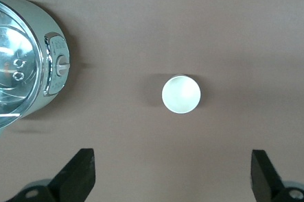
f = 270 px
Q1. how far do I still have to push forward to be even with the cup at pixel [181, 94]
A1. 369 millimetres

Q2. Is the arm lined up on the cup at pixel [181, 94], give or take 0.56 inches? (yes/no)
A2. no

